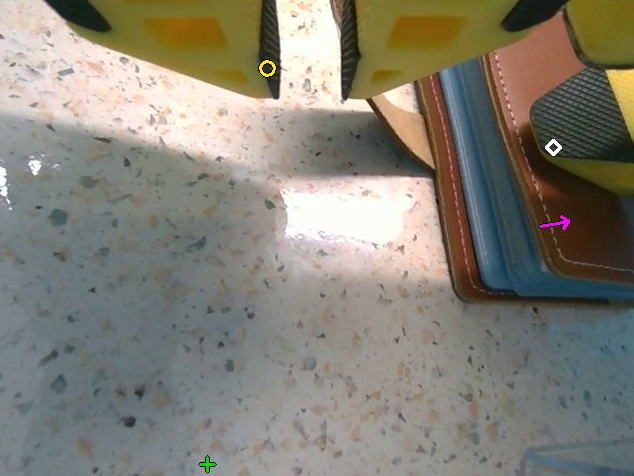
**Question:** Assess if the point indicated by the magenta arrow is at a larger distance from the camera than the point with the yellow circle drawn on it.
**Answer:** yep

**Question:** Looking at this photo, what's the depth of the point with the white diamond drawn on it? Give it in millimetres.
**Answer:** 109 mm

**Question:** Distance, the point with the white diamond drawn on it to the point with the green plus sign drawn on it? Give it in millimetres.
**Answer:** 107 mm

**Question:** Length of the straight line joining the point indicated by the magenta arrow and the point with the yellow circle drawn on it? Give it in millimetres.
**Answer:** 84 mm

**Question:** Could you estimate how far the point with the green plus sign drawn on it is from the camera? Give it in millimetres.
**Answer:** 83 mm

